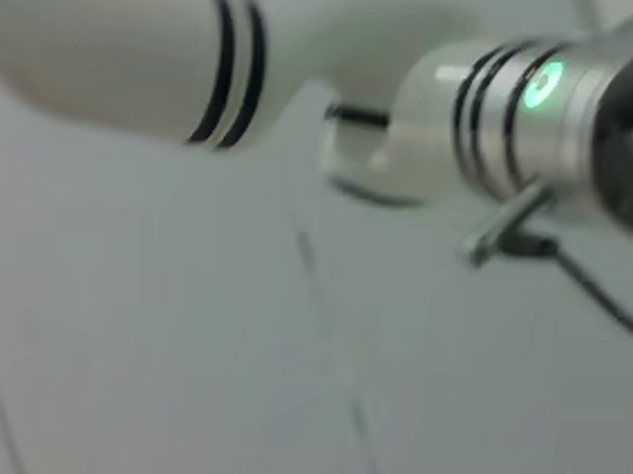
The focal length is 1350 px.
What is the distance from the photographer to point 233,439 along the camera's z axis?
4.805ft

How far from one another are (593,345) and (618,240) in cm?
11.7

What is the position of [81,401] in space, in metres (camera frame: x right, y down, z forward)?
(-0.251, 0.177, 1.471)

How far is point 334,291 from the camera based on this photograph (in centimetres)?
144.6

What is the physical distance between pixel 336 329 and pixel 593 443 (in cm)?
30.6

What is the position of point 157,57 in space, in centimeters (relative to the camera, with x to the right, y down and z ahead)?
(-5.3, -6.1, 46.7)

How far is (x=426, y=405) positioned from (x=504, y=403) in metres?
0.09

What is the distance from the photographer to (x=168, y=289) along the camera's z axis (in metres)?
1.46

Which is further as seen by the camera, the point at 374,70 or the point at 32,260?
the point at 32,260

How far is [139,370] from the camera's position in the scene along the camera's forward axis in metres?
1.47

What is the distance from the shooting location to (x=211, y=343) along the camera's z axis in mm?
1460

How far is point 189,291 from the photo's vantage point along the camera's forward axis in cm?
145.7

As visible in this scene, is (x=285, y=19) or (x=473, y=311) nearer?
(x=285, y=19)

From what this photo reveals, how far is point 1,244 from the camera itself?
1465mm

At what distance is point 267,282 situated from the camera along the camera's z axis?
4.759 feet

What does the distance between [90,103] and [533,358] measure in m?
1.03

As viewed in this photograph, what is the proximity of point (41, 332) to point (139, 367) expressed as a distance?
0.361 ft

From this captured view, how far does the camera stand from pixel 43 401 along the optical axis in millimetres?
1472

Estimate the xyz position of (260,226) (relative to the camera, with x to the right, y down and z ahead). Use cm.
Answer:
(-5.9, -1.1, 144.5)

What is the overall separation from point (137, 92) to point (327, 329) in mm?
993
